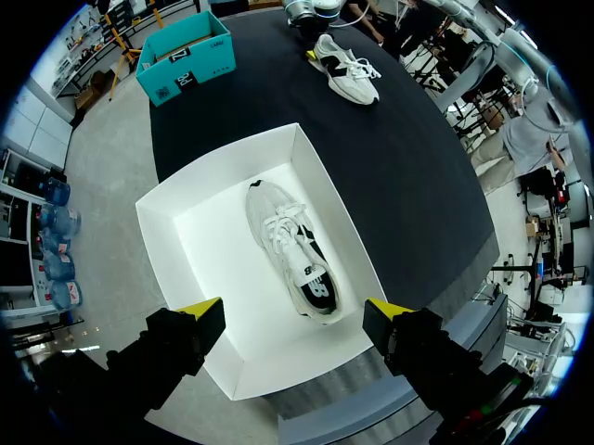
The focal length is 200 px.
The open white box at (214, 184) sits 36.0 centimetres from the camera.
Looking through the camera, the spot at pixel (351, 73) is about 40.0 centimetres away.
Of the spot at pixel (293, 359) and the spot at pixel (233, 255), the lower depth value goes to the spot at pixel (293, 359).
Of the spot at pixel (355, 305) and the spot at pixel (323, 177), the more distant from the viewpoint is the spot at pixel (355, 305).
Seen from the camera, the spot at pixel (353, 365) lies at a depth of 38.1 centimetres.
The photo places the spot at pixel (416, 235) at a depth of 43.4 centimetres.
